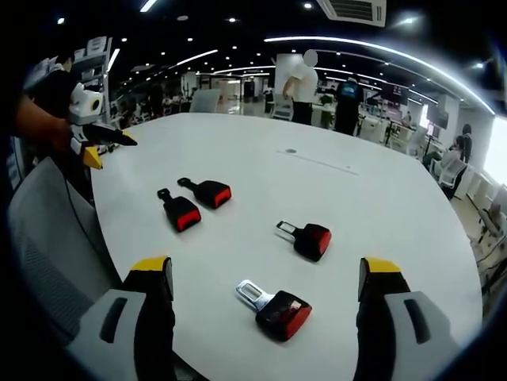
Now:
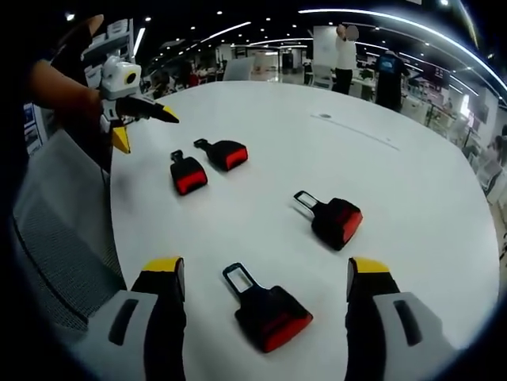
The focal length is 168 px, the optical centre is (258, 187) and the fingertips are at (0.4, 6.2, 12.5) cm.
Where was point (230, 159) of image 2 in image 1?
[217, 198]
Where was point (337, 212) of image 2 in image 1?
[312, 233]
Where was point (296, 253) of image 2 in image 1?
[286, 267]
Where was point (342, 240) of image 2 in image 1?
[319, 253]
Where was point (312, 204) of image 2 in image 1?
[291, 230]
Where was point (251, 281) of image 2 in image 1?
[260, 292]
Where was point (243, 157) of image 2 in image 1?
[228, 196]
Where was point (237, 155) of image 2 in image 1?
[223, 194]
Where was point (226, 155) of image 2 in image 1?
[214, 195]
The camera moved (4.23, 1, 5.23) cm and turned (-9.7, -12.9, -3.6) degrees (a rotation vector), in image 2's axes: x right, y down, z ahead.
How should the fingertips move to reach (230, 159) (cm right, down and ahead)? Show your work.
Match in image 1: (217, 198)
Lens distortion: small
Without the rotation = (217, 198) rotated by (9.7, 12.9, 3.6) degrees = (256, 168)
Disparity in x = 256 - 230 = 26 px
Pixels from centre = 256 - 258 = -2 px
Depth = (focal length × move right - pixels from centre × move ahead) / disparity = (168 × 4.23 - (-2) × 5.23) / 26 = (710.64 - (-10.46)) / 26 = 721.1 / 26 = 27.7 cm
Right of the camera ≈ -4.8 cm
Down from the camera ≈ -4.8 cm
From the fingertips = (right, down, depth) - fingertips = (-4.8, -4.8, 27.7) - (0.4, 6.2, 12.5) = (-5.2, -11.0, 15.2) cm
Would closing now pinch that exact spot? no
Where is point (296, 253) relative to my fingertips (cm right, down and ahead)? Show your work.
Match in image 1: (286, 267)
Lens distortion: small
Without the rotation = (286, 267) rotated by (9.7, 12.9, 3.6) degrees = (320, 241)
Disparity in x = 320 - 296 = 24 px
Pixels from centre = 320 - 258 = 62 px
Depth = (focal length × move right - pixels from centre × move ahead) / disparity = (168 × 4.23 - 62 × 5.23) / 24 = (710.64 - 324.26) / 24 = 386.38 / 24 = 16.1 cm
Right of the camera ≈ 3.9 cm
Down from the camera ≈ 6.8 cm
From the fingertips = (right, down, depth) - fingertips = (3.9, 6.8, 16.1) - (0.4, 6.2, 12.5) = (3.5, 0.6, 3.6) cm
Would closing now pinch that exact spot? no
